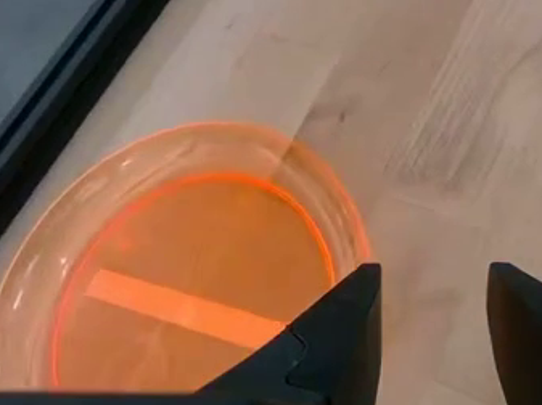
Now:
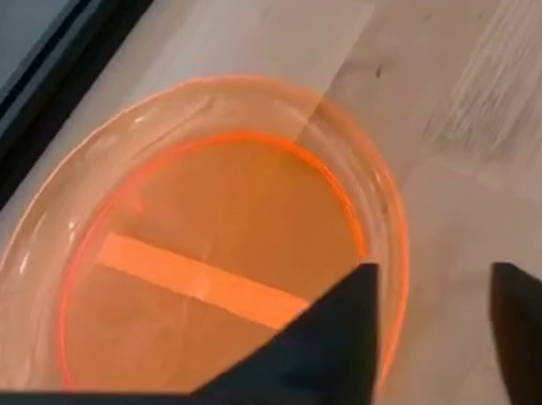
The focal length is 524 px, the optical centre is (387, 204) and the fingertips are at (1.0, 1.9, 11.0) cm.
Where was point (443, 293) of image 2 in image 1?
[406, 312]
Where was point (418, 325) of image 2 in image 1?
[387, 340]
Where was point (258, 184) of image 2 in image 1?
[236, 219]
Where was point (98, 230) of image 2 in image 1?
[88, 267]
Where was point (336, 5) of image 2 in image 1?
[304, 56]
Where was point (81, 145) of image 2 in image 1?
[69, 189]
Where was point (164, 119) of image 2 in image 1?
[149, 162]
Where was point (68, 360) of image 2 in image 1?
[61, 384]
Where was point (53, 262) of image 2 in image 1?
[46, 297]
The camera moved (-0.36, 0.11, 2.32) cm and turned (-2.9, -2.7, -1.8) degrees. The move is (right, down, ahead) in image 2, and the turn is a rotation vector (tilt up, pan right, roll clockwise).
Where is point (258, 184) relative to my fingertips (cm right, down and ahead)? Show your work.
In image 1: (236, 219)
Lens distortion: small
With the camera's turn undone = (236, 219) rotated by (2.9, 2.7, 1.8) degrees = (262, 188)
Parallax in x = 262 - 258 = 4 px, too small to triangulate
Depth: about 19.9 cm
Right of the camera = (x - centre x) * depth / focal length = (258 - 387) * 19.9 / 524 = -4.9 cm
Down from the camera = (y - centre y) * depth / focal length = (184 - 204) * 19.9 / 524 = -0.8 cm
Offset = (right, down, depth) - fingertips = (-4.9, -0.8, 19.9) - (1.0, 1.9, 11.0) = (-5.9, -2.7, 8.9) cm
Between the fingers? no
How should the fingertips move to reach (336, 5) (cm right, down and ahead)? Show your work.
In image 1: (304, 56)
Lens distortion: small
With the camera's turn undone = (304, 56) rotated by (2.9, 2.7, 1.8) degrees = (333, 26)
Parallax in y = 26 - 5 = 21 px
Pixels from centre = 26 - 204 = -178 px
Depth = (focal length * move down - pixels from centre * move ahead) / parallax = (524 * 0.11 - (-178) * 2.32) / 21 = (57.64 - (-412.96)) / 21 = 470.6 / 21 = 22.4 cm
Right of the camera = (x - centre x) * depth / focal length = (336 - 387) * 22.4 / 524 = -2.2 cm
Down from the camera = (y - centre y) * depth / focal length = (5 - 204) * 22.4 / 524 = -8.5 cm
Offset = (right, down, depth) - fingertips = (-2.2, -8.5, 22.4) - (1.0, 1.9, 11.0) = (-3.2, -10.4, 11.4) cm
Between the fingers? no
